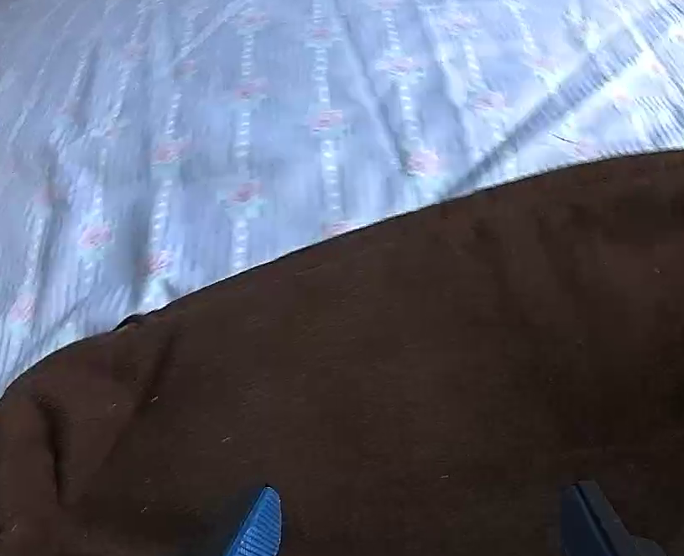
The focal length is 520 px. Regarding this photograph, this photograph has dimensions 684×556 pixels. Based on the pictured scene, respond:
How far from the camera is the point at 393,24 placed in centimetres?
34.4

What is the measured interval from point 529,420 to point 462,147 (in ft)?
0.52

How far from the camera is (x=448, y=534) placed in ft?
0.58

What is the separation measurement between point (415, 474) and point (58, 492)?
0.540 ft

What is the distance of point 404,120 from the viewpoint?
0.965ft

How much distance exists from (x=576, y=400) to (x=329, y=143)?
7.52 inches

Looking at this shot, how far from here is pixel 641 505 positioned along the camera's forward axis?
165mm

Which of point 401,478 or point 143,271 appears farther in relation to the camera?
point 143,271

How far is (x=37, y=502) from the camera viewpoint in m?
0.19

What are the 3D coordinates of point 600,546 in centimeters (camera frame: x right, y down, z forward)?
(4.6, 4.7, 7.5)

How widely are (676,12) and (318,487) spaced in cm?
48.3

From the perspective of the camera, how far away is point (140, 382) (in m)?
0.22

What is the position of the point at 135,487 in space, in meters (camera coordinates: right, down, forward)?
(-0.092, 0.086, 0.198)

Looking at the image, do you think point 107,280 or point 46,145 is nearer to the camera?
point 107,280

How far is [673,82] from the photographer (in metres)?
0.30

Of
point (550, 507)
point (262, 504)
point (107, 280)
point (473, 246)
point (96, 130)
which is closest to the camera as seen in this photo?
point (262, 504)

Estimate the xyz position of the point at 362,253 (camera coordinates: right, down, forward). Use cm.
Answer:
(0.9, -1.1, 23.0)

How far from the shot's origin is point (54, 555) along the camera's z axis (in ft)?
0.60

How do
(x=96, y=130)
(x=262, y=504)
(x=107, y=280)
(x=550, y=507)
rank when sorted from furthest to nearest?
(x=96, y=130), (x=107, y=280), (x=550, y=507), (x=262, y=504)

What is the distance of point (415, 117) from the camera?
0.29 m

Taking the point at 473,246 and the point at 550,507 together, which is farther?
the point at 473,246

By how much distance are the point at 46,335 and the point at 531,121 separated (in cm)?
30.6

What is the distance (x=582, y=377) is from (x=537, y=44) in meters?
0.25
